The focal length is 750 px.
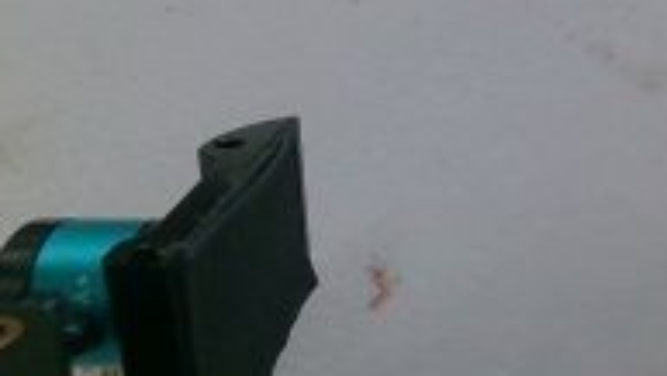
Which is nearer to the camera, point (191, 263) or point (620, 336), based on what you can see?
point (191, 263)

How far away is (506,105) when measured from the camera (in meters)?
0.194

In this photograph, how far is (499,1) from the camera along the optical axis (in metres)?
0.216

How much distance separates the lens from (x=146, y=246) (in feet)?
0.256

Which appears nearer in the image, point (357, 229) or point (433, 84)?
point (357, 229)

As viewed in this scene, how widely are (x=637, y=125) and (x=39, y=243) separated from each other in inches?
5.79

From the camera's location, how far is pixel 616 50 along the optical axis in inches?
7.86

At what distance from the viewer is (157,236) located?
80mm

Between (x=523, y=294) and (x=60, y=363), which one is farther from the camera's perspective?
(x=523, y=294)

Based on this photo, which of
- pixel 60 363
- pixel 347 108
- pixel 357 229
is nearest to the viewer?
pixel 60 363

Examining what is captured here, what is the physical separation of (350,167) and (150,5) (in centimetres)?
8.7

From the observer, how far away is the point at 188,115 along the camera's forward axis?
0.675 ft

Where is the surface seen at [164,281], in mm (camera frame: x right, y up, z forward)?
(-15, -9, 75)

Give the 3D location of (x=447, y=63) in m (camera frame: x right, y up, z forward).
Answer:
(0.032, 0.034, 0.204)

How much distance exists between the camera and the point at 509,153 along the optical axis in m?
0.185

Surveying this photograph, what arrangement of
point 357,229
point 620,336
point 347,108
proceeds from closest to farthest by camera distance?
1. point 620,336
2. point 357,229
3. point 347,108

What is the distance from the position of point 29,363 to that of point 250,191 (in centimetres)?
2.9

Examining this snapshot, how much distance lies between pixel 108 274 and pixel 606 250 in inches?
4.79

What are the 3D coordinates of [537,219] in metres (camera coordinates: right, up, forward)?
(0.048, -0.008, 0.173)

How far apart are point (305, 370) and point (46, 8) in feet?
0.463

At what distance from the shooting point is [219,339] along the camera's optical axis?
0.081 metres

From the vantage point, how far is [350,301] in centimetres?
16.9

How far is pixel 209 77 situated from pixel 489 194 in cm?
8.4
